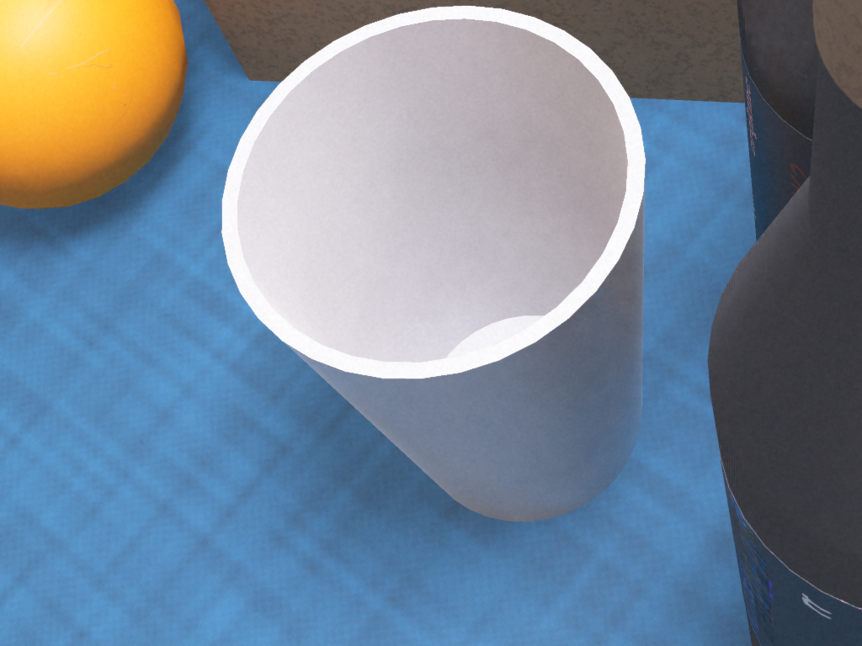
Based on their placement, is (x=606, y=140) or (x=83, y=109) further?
(x=83, y=109)

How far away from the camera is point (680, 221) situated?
0.385 m

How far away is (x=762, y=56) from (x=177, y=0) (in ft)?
0.802

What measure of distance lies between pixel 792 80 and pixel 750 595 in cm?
9.0

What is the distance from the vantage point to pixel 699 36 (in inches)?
14.74

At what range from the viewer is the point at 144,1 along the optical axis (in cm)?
38.8

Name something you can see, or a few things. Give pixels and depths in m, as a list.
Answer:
- cup (457, 248): 0.353 m

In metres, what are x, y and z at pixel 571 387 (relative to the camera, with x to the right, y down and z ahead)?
(0.026, 0.012, 0.287)

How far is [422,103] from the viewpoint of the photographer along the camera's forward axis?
0.313 meters

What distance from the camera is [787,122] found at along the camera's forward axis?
0.861 feet

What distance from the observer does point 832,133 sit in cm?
15.2

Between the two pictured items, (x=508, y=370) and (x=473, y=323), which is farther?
(x=473, y=323)

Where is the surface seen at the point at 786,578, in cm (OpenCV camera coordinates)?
(5.3, 3.8, 22.9)

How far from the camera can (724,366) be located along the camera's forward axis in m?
0.208

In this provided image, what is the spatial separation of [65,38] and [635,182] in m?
0.168

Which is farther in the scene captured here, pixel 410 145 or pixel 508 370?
pixel 410 145

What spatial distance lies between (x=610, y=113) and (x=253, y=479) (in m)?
0.146

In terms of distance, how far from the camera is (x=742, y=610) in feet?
1.109
